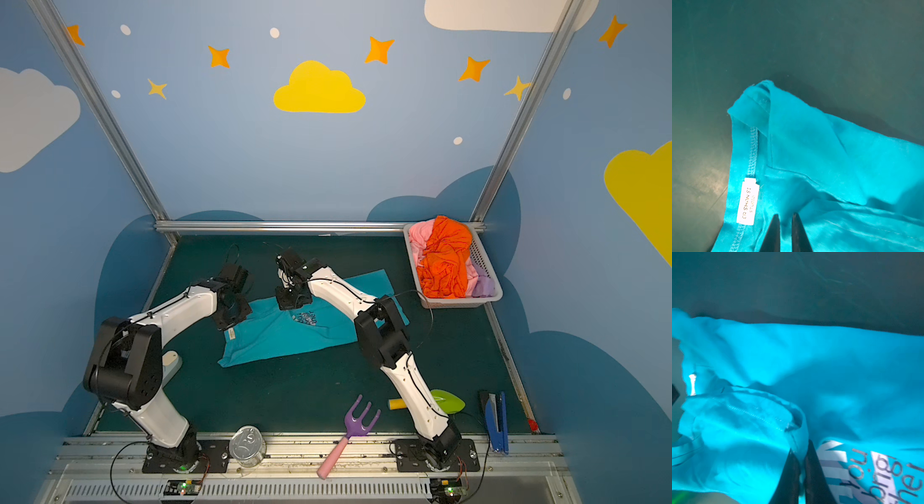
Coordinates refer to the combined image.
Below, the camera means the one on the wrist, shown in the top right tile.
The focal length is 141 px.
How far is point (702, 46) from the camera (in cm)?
11.7
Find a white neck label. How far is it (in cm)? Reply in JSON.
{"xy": [748, 202], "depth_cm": 13.5}
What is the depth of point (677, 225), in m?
0.14
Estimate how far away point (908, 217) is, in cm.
14.2
